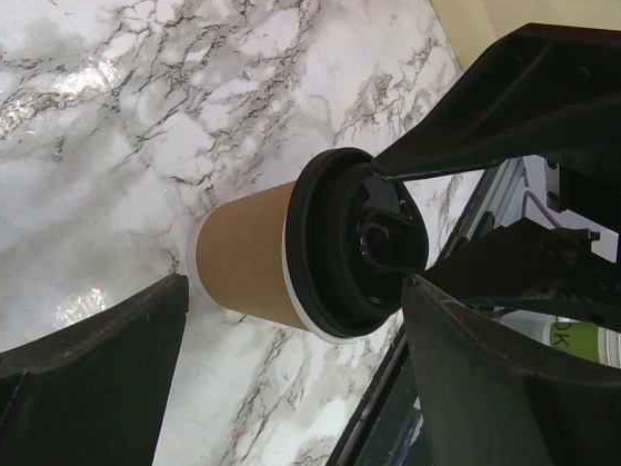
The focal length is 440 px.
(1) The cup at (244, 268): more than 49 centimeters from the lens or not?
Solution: No.
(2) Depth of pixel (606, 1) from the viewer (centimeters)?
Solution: 47.4
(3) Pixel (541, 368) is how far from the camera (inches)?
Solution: 2.8
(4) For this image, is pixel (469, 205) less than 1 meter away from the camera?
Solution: Yes.
